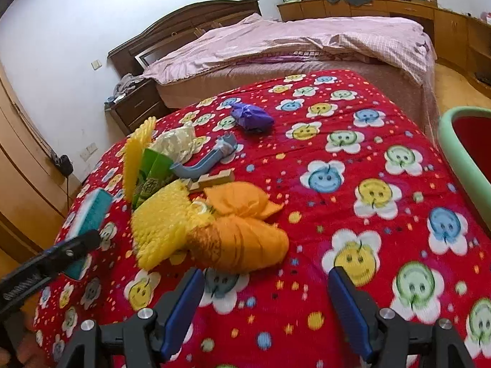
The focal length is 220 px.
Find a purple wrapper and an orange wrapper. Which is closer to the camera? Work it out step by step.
Purple wrapper: at (252, 117), depth ≈ 21.8 cm
Orange wrapper: at (242, 233), depth ≈ 12.7 cm
Comparison: 12.7 < 21.8
Answer: orange wrapper
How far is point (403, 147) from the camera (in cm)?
16.4
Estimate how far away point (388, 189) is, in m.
0.146
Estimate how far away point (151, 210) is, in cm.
16.2
